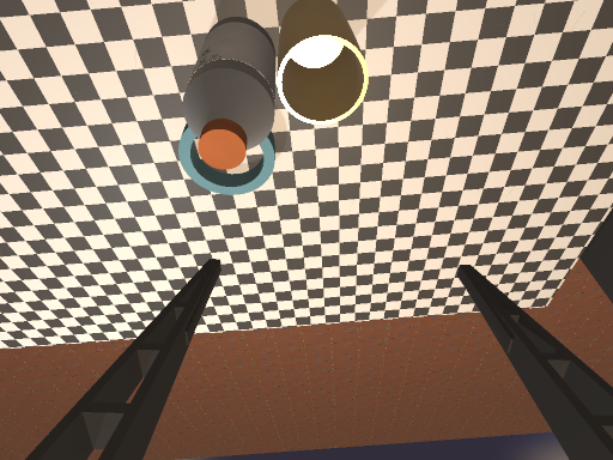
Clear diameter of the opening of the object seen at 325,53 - 0.06 m
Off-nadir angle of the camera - 45 deg
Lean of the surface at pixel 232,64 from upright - 1 deg
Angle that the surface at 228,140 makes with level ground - 0 deg
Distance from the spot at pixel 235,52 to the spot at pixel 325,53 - 0.10 m
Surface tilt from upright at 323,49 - 90 deg
